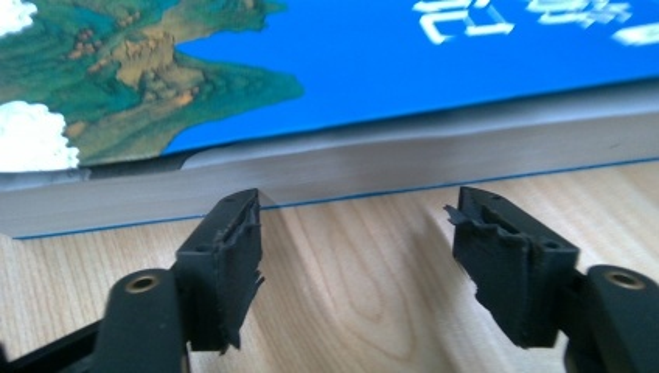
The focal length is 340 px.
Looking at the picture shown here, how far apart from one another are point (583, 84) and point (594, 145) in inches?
1.35

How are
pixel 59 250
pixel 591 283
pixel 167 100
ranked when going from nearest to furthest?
pixel 591 283 < pixel 167 100 < pixel 59 250

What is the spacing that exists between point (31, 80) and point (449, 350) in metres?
0.138

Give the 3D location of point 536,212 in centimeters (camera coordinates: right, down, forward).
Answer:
(7.0, 0.9, 11.3)

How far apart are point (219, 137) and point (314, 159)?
0.025 m

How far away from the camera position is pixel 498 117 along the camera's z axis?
8.6 centimetres

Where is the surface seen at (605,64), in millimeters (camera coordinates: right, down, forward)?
(68, -30, 83)

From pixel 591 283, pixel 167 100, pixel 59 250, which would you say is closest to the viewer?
pixel 591 283

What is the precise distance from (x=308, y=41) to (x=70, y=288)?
4.05 inches

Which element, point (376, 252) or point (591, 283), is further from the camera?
point (376, 252)

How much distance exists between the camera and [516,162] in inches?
4.25

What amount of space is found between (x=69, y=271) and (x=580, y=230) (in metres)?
0.165

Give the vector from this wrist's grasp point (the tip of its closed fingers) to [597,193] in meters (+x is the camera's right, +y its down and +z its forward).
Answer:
(0.084, -0.004, 0.003)

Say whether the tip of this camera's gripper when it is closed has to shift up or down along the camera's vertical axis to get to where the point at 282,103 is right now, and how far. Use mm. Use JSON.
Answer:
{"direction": "up", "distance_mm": 27}

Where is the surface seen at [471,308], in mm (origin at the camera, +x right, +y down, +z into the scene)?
(43, 37, 101)

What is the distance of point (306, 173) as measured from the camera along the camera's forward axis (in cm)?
9.7

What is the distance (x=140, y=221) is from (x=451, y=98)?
3.96 inches

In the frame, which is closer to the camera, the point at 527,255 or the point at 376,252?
the point at 527,255

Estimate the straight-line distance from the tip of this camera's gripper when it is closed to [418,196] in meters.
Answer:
0.022

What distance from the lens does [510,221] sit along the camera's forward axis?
7.3 cm

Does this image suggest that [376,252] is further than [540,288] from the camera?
Yes

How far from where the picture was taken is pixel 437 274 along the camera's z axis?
0.105 meters

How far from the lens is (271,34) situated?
3.77 inches

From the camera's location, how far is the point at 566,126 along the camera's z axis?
0.300 feet

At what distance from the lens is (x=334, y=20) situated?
0.321 ft

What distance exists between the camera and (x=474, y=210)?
0.085 m

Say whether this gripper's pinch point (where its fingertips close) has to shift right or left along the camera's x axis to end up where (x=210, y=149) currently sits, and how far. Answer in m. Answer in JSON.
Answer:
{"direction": "left", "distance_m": 0.038}
